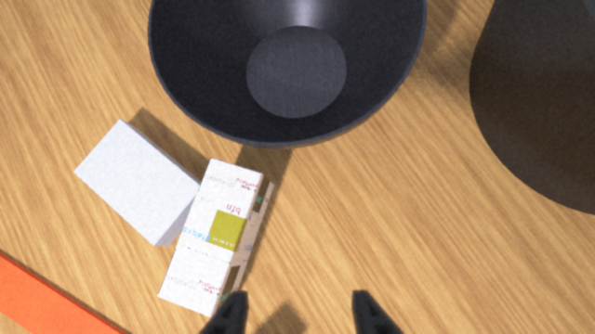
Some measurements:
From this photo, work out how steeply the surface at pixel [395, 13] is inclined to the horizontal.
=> About 64°
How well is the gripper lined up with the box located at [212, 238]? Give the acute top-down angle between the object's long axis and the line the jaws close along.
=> About 71°
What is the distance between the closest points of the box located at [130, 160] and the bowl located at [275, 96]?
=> About 0.05 m
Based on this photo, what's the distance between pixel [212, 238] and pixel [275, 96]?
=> About 0.13 m
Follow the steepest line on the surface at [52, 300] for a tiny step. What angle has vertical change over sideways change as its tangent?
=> About 0°
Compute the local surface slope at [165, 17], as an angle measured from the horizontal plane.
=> About 76°
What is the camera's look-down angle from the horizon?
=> About 76°
